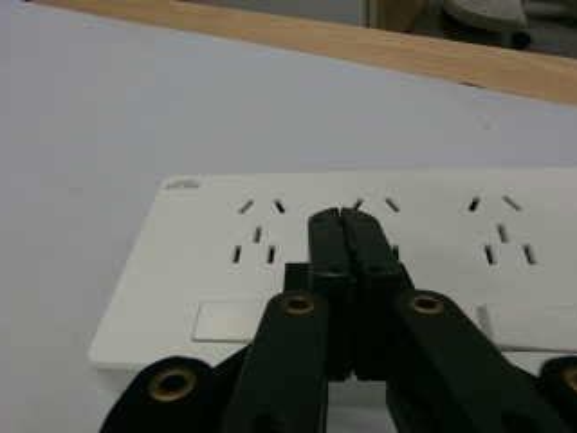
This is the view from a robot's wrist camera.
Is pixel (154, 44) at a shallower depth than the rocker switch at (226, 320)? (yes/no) no
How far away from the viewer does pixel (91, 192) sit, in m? ~0.214 meters
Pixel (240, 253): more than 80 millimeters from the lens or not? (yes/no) yes
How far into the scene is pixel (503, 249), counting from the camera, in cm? ~12.9 centimeters
